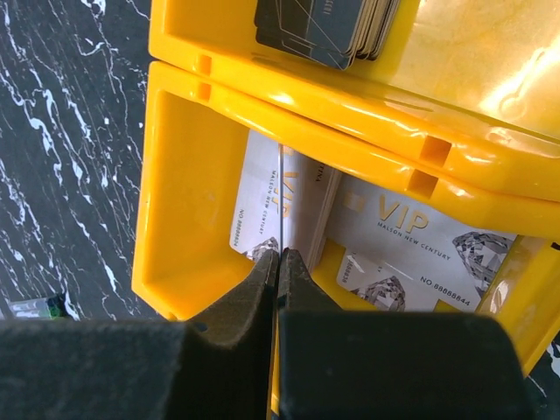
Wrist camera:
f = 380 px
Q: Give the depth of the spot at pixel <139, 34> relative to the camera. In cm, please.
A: 28.0
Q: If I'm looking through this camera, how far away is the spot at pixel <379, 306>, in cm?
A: 20.1
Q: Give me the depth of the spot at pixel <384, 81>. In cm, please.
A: 17.7
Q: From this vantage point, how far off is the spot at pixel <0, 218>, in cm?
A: 54.5
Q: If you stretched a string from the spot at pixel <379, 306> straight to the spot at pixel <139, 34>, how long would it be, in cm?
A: 25.0
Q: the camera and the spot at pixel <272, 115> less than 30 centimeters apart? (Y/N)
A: Y.
